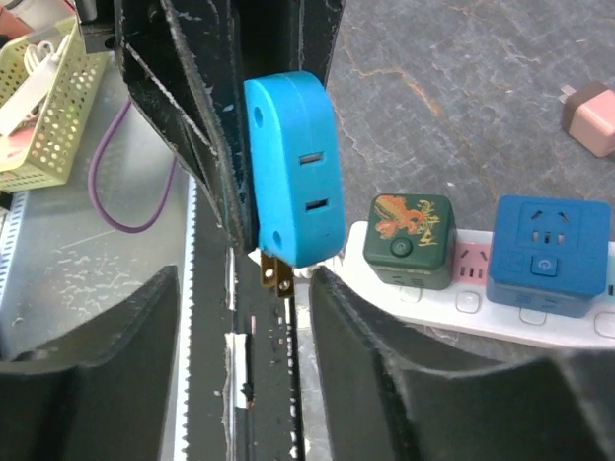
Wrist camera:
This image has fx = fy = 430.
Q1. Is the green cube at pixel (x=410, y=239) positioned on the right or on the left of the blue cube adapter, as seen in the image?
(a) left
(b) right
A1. b

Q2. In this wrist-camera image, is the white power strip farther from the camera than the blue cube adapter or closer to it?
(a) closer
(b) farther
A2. b

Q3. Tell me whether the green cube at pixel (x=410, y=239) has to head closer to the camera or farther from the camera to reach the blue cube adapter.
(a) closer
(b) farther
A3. a

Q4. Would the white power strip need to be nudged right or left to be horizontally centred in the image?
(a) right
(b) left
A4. b

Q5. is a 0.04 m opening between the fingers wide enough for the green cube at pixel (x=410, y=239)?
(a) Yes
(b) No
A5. b

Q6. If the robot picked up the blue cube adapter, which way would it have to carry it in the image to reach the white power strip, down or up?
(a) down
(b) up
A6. a

